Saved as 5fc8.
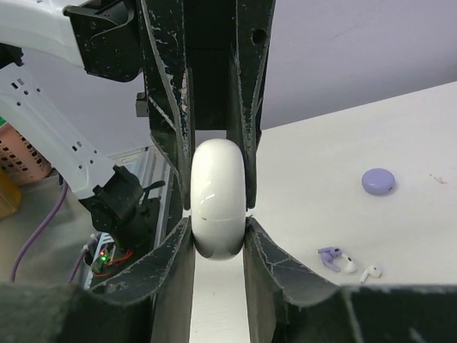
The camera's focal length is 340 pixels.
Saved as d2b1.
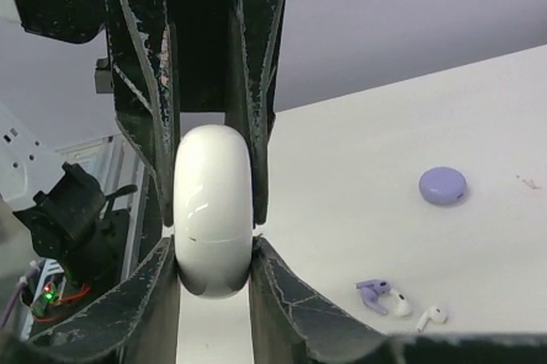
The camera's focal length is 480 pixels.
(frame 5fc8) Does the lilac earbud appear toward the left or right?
right
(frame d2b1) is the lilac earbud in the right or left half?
right
